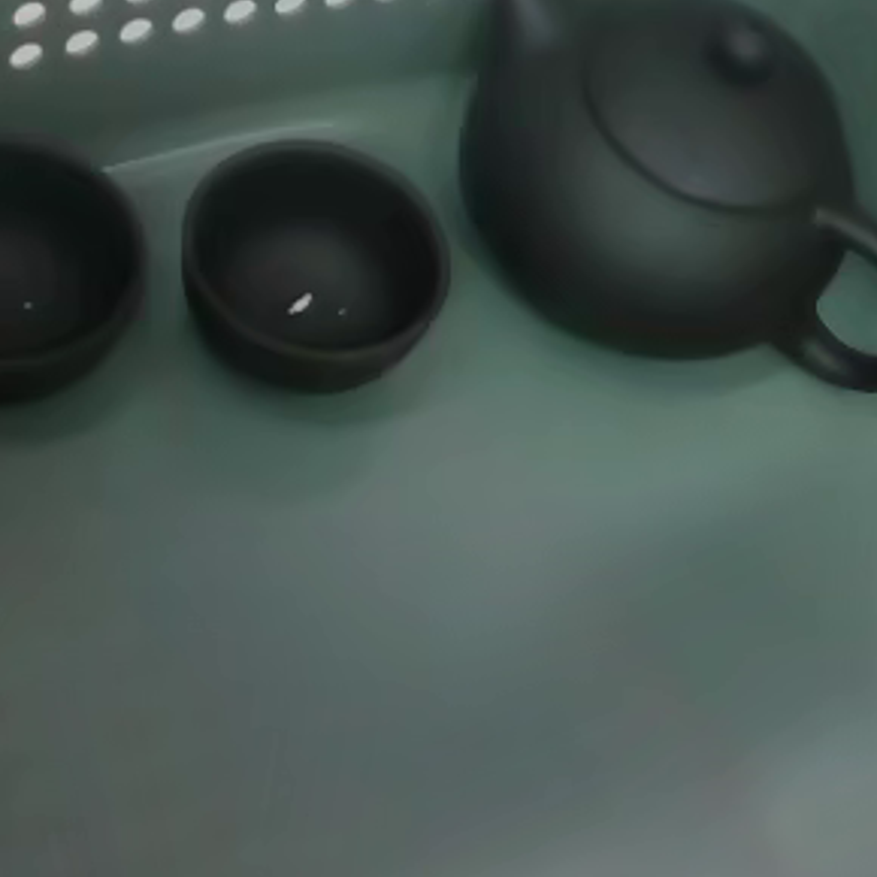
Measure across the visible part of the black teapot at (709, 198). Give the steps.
True span ≈ 6.9 cm
Edge pixels: (684, 354), (741, 8)
Apparent span = √((741 - 684)² + (354 - 8)²) = 351 px
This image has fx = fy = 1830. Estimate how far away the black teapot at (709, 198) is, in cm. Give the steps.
Depth = focal length × true span / apparent span = 1830 × 6.9 / 351 = 36.0 cm
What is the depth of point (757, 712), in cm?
32.6
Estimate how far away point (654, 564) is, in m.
0.335
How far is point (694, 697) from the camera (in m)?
0.323
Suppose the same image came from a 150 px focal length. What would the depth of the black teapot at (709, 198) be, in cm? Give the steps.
Depth = focal length × true span / apparent span = 150 × 6.9 / 351 = 2.9 cm
